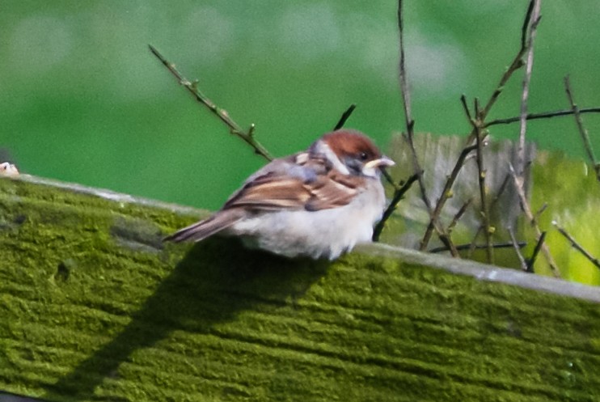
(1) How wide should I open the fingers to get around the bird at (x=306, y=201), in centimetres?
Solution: To fit around the bird at (x=306, y=201), the fingers should spread 5.4 cm.
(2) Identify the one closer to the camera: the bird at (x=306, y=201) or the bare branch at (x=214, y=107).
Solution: Of the bird at (x=306, y=201) and the bare branch at (x=214, y=107), the shallower in depth is the bird.
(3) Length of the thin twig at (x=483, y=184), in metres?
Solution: The longest measurement of the thin twig at (x=483, y=184) is around 0.090 m.
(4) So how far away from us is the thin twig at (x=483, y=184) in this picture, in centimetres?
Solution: From the viewpoint of this photo, the thin twig at (x=483, y=184) is 73.1 cm away.
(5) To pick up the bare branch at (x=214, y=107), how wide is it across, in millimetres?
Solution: The bare branch at (x=214, y=107) is approximately 4 mm in width.
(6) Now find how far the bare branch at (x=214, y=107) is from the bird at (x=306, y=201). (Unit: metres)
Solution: The Euclidean distance from the bird at (x=306, y=201) to the bare branch at (x=214, y=107) measures 0.136 m.
